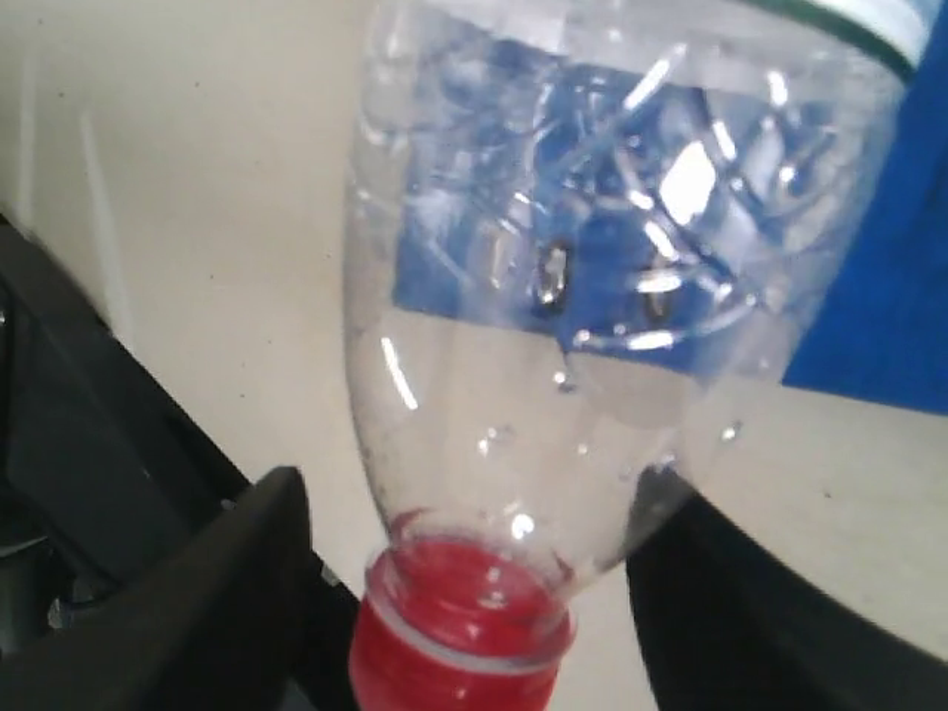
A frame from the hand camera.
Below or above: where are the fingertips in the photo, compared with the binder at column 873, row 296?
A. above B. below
B
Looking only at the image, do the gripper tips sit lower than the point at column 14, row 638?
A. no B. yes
A
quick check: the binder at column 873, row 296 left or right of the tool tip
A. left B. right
B
